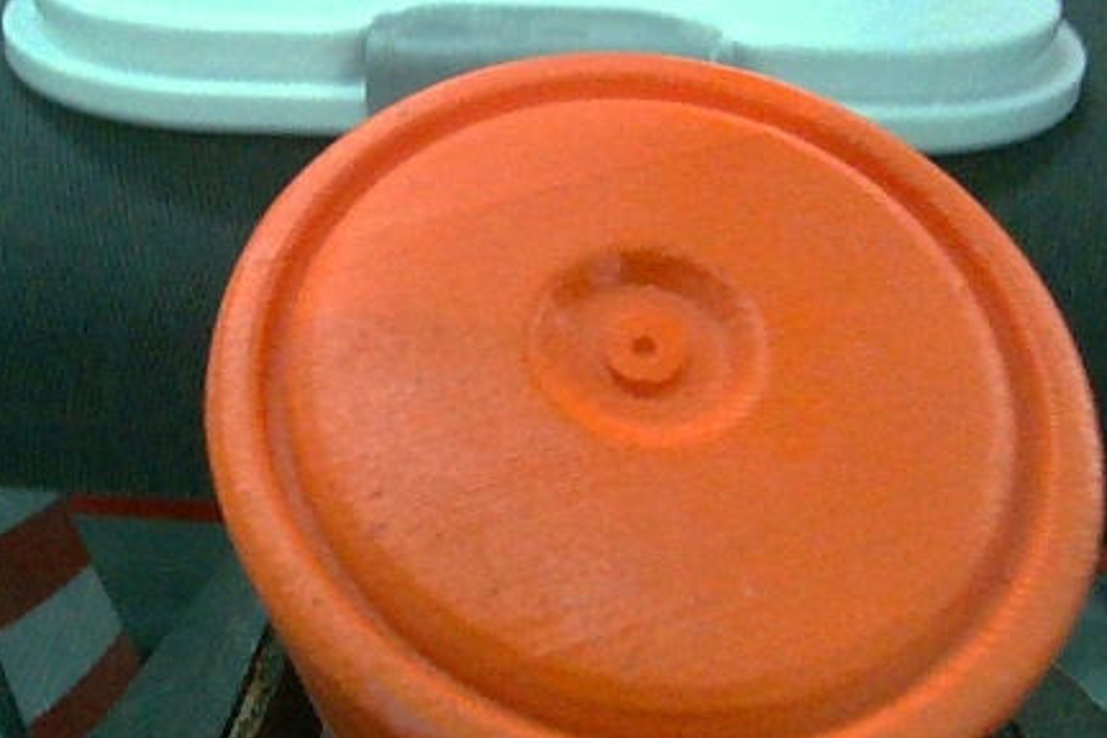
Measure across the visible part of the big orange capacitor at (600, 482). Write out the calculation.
Physical span ≈ 5.0 cm
Opposite edges: (285, 646), (1025, 263)
Span in the image = sqrt((1025 - 285)^2 + (646 - 263)^2) = 833 px
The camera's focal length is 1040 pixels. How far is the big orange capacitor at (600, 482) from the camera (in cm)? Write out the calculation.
Depth = focal length * physical span / span in the image = 1040 * 5.0 / 833 = 6.2 cm
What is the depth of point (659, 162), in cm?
6.5
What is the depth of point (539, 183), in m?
0.065
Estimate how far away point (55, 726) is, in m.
0.666
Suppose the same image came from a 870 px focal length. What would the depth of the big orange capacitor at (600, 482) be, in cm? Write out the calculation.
Depth = focal length * physical span / span in the image = 870 * 5.0 / 833 = 5.2 cm
